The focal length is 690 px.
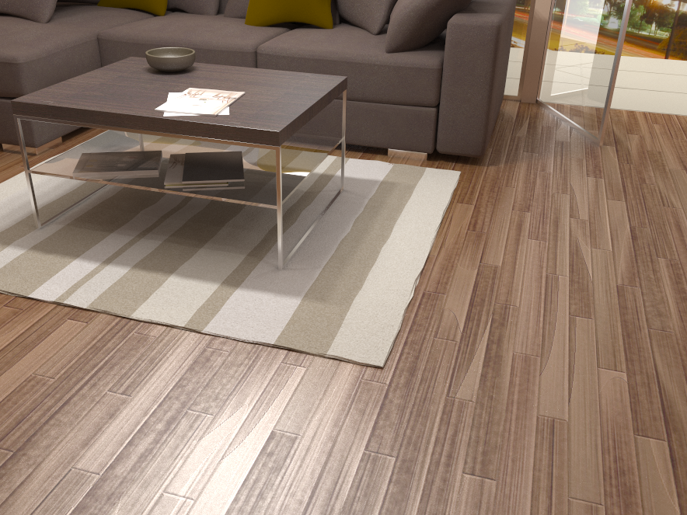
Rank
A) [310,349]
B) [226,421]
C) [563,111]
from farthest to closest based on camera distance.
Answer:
[563,111], [310,349], [226,421]

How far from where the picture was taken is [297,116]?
8.35 feet

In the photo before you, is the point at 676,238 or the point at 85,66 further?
the point at 85,66

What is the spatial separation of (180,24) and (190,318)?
7.88 feet

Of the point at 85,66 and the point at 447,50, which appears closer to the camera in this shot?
the point at 447,50

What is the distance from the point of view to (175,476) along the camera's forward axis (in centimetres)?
172

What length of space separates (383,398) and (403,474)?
0.30 metres

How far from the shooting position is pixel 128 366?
2.11 m

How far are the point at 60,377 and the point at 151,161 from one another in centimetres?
111

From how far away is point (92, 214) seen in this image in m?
3.05

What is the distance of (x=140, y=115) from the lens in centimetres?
251

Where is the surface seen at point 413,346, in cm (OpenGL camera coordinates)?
(23, -29, -224)

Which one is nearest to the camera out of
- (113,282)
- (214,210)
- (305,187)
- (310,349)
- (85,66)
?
(310,349)

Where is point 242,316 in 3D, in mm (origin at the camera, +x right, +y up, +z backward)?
(-343, -201, -2346)

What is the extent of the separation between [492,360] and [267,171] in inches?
48.4

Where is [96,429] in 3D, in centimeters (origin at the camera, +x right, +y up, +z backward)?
(-67, -46, -186)

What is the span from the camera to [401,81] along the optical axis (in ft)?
11.8

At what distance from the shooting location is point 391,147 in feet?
12.4

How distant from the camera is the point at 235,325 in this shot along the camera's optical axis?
2297mm

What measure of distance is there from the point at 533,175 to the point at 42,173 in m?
2.37

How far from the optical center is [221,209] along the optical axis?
10.2ft

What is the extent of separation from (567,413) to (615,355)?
371 mm

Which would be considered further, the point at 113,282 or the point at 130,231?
the point at 130,231
